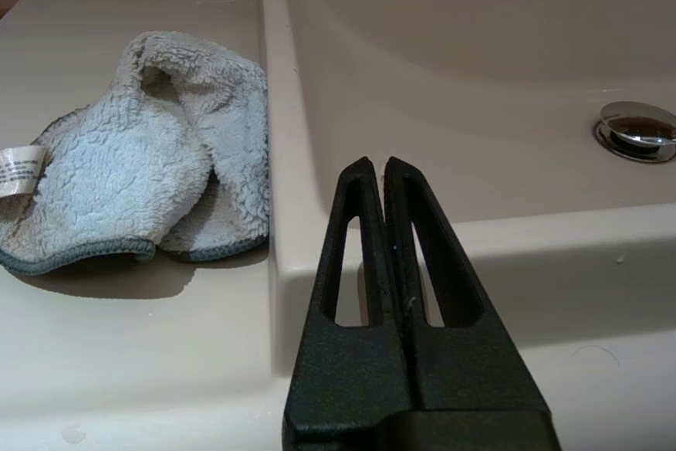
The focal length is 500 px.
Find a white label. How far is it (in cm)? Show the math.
Location: (3, 171)
Edges: (2, 150), (9, 196)
Apparent size = sqrt((9 - 2)**2 + (196 - 150)**2) = 47 px
Physical size ~ 2.0 cm
Depth = focal length * physical size / apparent size = 500 * 2.0 / 47 = 21.3 cm
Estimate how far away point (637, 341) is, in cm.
19.2
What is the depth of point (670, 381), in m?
0.18
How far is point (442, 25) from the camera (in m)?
0.43
